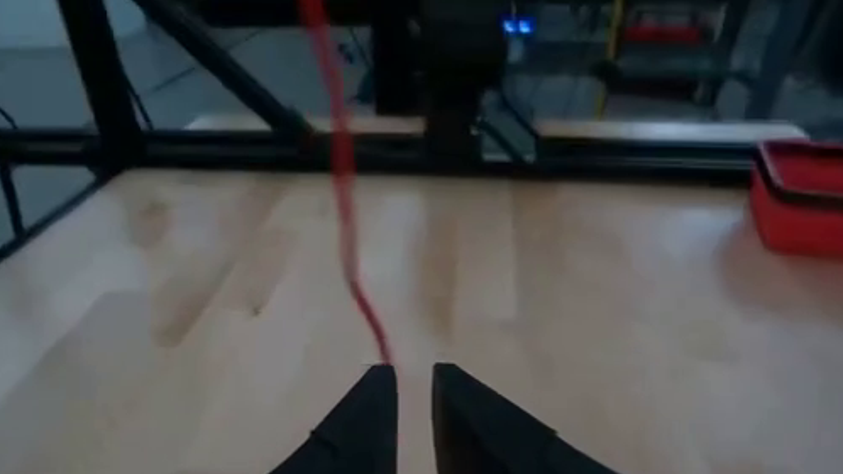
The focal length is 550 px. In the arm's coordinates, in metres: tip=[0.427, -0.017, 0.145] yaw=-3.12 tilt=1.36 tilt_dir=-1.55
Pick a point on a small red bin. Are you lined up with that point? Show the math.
Small red bin: pixel (828, 229)
Going straight down, the gripper lands: below the picture
Error right in the picture ≈ 0.314 m
Error up in the picture ≈ 0.262 m
Picture right, in the arm's axes = (cos(yaw), sin(yaw)) = (cos(-3.12), sin(-3.12)) = (-1.000, -0.022)
Picture up, in the arm's axes = (-sin(yaw), cos(yaw)) = (0.022, -1.000)
Move = error right × picture right + error up × picture up = 0.314 × (-1.000, -0.022) + 0.262 × (0.022, -1.000) = (-0.308, -0.269) m
New position = tip + move = (0.427, -0.017) + (-0.308, -0.269) = (0.119, -0.286) m
Distance to move = √((-0.308)² + (-0.269)²) = 0.409 m
Lined up (within 0.02 m)? 0.409 ≥ 0.02, so no
